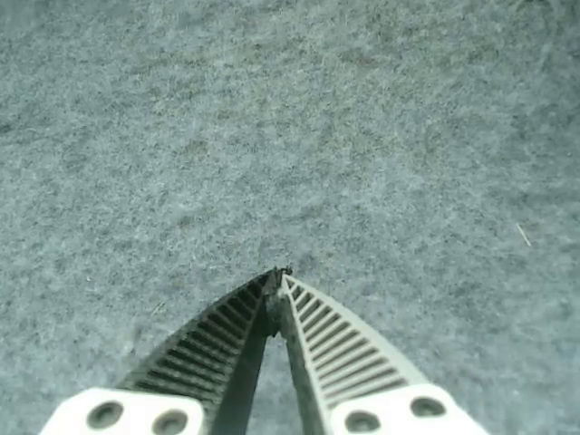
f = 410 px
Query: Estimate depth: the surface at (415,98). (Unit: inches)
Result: 6.2 inches
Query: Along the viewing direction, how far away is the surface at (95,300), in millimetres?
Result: 164 millimetres
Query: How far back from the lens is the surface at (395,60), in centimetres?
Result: 16.3 centimetres
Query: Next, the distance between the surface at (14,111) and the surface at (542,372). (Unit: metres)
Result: 0.242 metres
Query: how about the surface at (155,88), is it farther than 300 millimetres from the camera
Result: nope
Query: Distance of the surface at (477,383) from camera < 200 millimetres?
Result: yep
